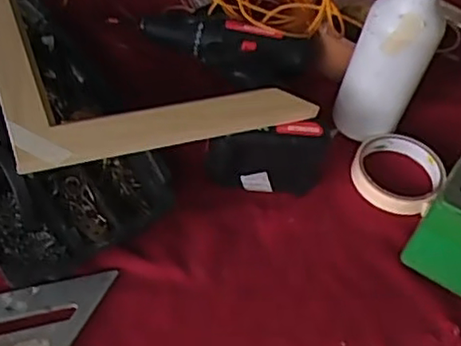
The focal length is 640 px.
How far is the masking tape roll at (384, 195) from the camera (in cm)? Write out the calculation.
Edges: (350, 174), (446, 174)
Actual size ~ 9.4 cm
Size in the image = 446 - 350 = 96 px
Depth = focal length * actual size / size in the image = 640 * 9.4 / 96 = 62.7 cm
